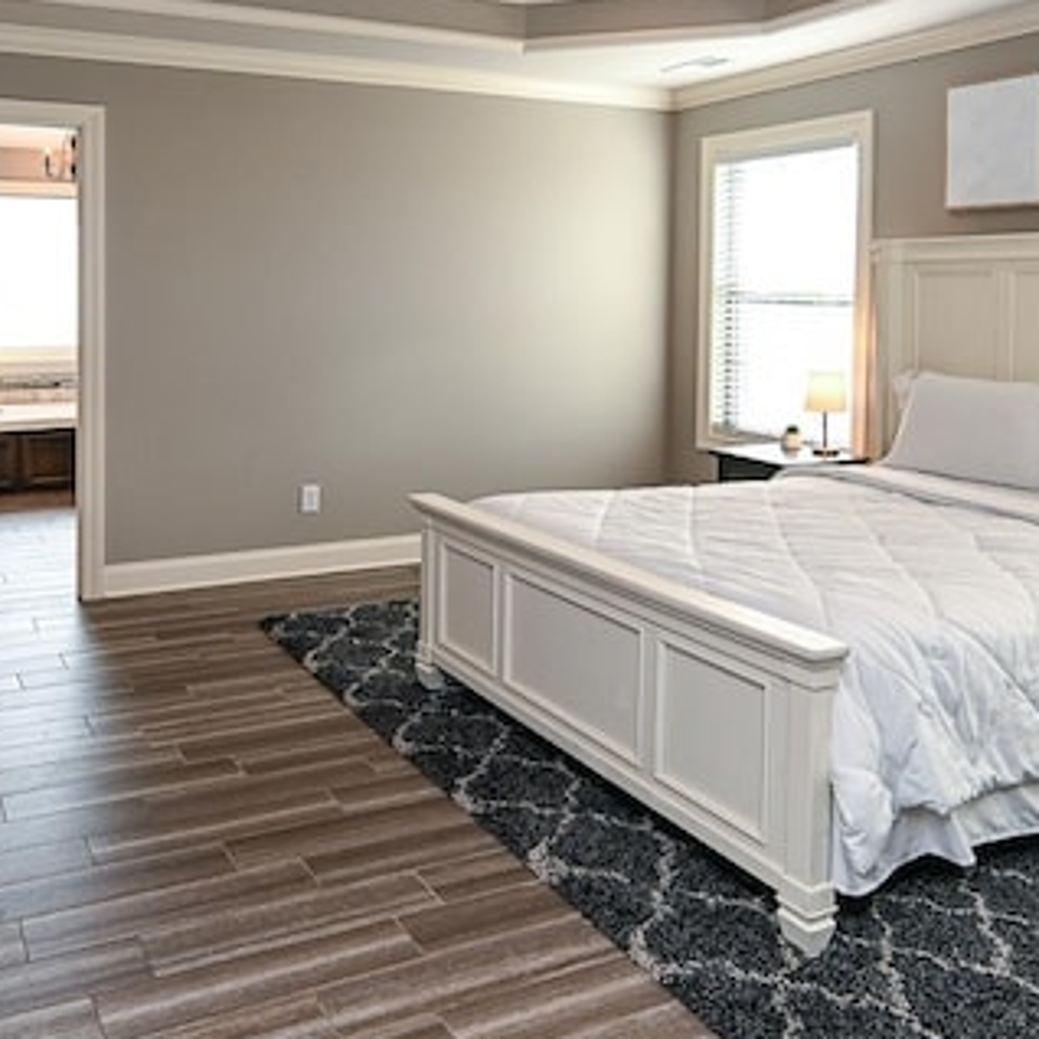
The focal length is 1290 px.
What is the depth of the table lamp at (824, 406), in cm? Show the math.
Edge pixels: (824, 369), (824, 455)
Physical span ≈ 38.5 cm
Span in pixels = 455 - 369 = 86 px
Distance from the camera = focal length * physical span / span in pixels = 1290 * 38.5 / 86 = 577.5 cm
